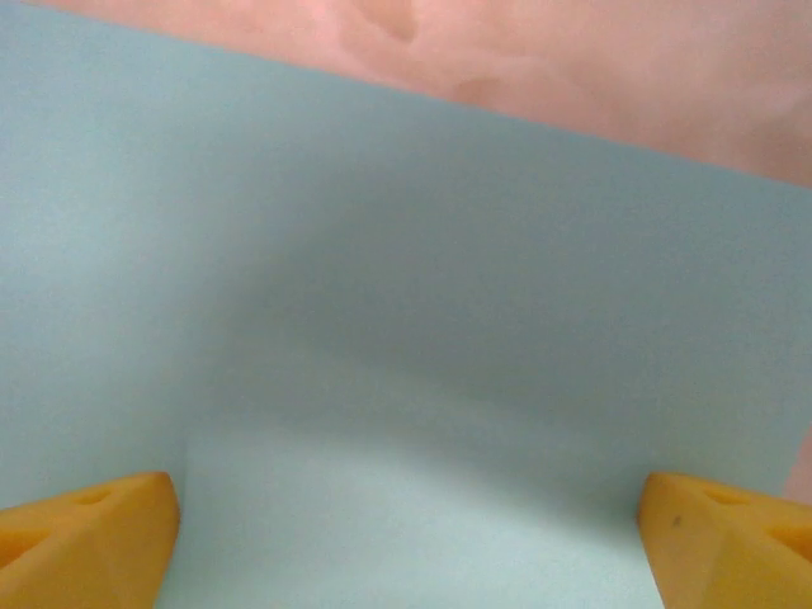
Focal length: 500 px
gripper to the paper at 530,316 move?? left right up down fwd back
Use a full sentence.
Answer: Expressed in the hand's own frame, the displacement to the paper at 530,316 is 23 millimeters right, 31 millimeters up and 15 millimeters forward.
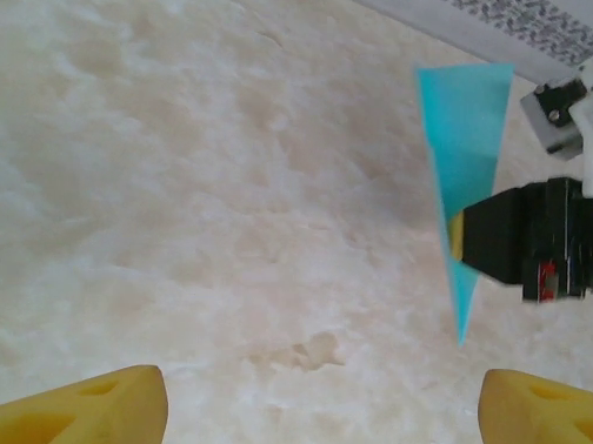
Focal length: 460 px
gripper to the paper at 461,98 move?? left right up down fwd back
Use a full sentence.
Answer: Expressed in the hand's own frame, the displacement to the paper is 96 millimeters right, 9 millimeters up and 256 millimeters forward.
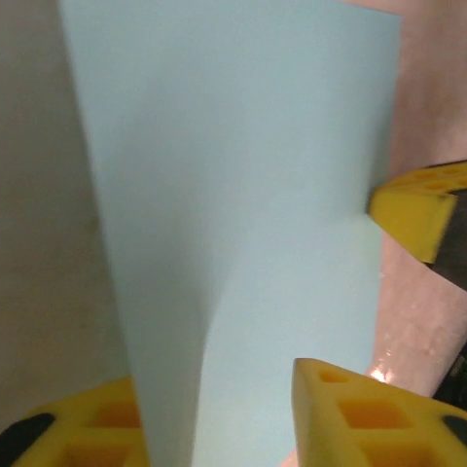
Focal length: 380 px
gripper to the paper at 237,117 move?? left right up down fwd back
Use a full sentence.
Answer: Expressed in the hand's own frame, the displacement to the paper is 3 millimeters left, 54 millimeters up and 50 millimeters forward.
